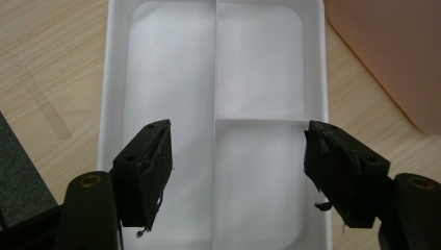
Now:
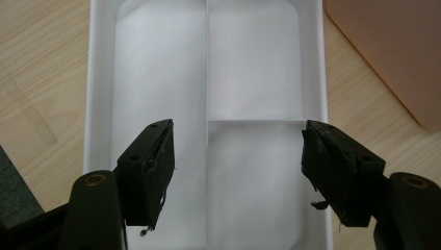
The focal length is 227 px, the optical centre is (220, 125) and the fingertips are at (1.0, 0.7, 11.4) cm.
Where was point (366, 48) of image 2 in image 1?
[365, 54]
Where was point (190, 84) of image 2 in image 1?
[199, 85]
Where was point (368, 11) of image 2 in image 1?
[367, 20]
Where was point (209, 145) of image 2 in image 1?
[215, 144]
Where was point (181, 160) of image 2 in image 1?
[187, 159]
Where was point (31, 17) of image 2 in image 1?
[51, 19]
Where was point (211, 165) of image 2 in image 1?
[216, 163]
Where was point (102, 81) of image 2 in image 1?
[116, 80]
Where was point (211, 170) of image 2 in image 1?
[216, 168]
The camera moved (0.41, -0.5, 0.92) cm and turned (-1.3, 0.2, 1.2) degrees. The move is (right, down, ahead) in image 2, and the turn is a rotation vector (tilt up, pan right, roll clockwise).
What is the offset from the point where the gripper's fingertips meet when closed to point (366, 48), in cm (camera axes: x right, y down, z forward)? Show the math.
In image 1: (365, 54)
Lens distortion: small
With the camera's turn undone = (365, 54) rotated by (1.3, -0.2, -1.2) degrees = (363, 45)
Parallax in x = 363 - 366 = -3 px, too small to triangulate
Depth by eye: about 16.8 cm
Right of the camera: about 11.0 cm
Down from the camera: about -5.8 cm
From the fingertips = (right, down, depth) - fingertips = (11.0, -5.8, 16.8) - (1.0, 0.7, 11.4) = (10.0, -6.5, 5.4) cm
If I closed now, would that point be between the fingertips? no
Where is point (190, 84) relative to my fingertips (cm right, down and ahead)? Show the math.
In image 1: (199, 85)
Lens distortion: small
With the camera's turn undone = (199, 85) rotated by (1.3, -0.2, -1.2) degrees = (197, 80)
Parallax in x = 197 - 190 = 7 px, too small to triangulate
Depth by eye: about 17.7 cm
Right of the camera = (x - centre x) * depth / focal length = (190 - 220) * 17.7 / 227 = -2.3 cm
Down from the camera = (y - centre y) * depth / focal length = (84 - 125) * 17.7 / 227 = -3.2 cm
From the fingertips = (right, down, depth) - fingertips = (-2.3, -3.2, 17.7) - (1.0, 0.7, 11.4) = (-3.3, -3.9, 6.3) cm
If I closed now, would that point be between the fingertips? no
